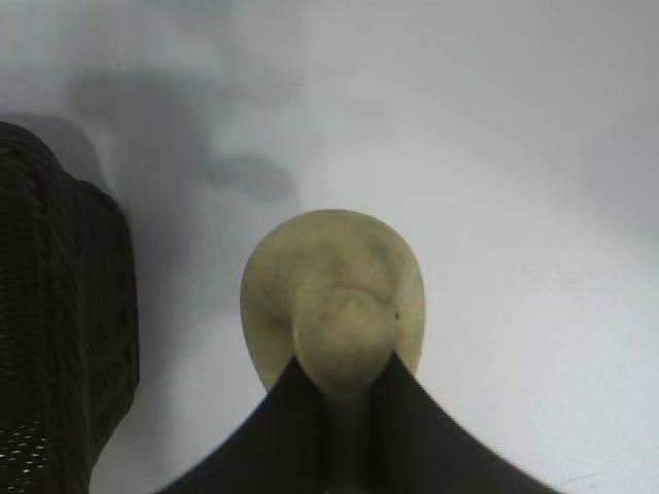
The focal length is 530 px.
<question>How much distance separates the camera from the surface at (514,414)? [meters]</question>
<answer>~0.277 meters</answer>
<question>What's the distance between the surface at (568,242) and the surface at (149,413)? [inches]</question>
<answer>~9.7 inches</answer>
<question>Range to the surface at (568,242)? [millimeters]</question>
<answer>~279 millimeters</answer>
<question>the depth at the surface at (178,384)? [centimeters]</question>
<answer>~29.9 centimeters</answer>
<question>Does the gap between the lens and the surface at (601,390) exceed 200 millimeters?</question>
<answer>yes</answer>
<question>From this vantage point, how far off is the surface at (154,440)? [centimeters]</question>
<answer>~29.8 centimeters</answer>
